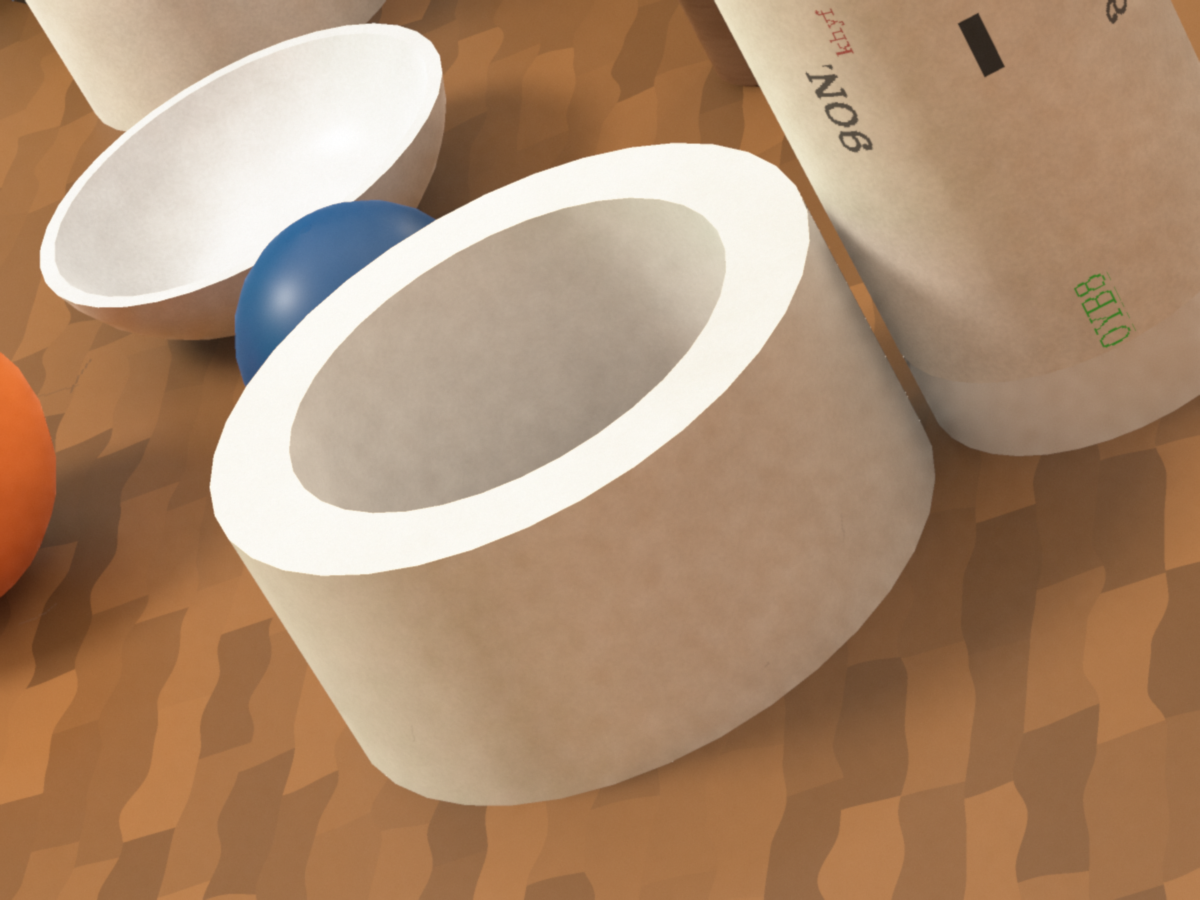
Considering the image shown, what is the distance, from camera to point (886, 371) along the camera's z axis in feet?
2.386

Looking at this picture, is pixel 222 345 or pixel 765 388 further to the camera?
pixel 222 345

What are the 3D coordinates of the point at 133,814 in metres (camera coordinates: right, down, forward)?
(-0.076, 0.060, 0.761)

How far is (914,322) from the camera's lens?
71.9cm

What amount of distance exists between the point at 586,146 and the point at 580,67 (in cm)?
3.2

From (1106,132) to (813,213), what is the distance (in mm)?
127

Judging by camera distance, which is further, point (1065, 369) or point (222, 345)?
point (222, 345)

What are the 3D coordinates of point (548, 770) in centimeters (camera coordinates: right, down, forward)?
(-0.8, 4.9, 70.6)

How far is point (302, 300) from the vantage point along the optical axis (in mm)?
784

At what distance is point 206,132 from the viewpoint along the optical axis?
2.996 ft

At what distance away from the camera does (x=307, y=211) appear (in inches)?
35.30

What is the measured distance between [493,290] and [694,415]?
3.43 inches

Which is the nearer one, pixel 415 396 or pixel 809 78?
pixel 809 78

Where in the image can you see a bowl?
(243, 175)

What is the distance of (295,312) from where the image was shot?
78.4 centimetres

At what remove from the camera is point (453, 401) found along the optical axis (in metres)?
0.767

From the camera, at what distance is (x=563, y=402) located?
2.539ft
